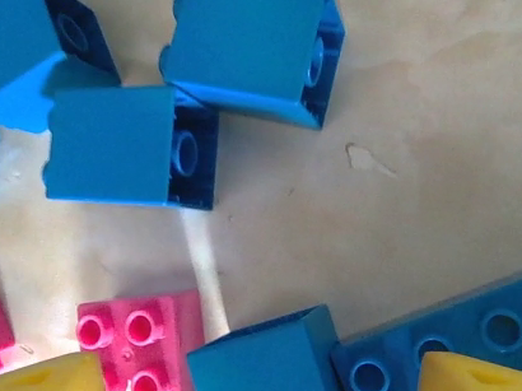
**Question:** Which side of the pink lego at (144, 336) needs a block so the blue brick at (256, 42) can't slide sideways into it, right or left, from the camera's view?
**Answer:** right

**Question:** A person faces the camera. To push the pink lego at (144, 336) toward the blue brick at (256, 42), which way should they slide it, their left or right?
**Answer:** left

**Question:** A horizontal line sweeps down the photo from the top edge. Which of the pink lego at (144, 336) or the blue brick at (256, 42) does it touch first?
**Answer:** the blue brick

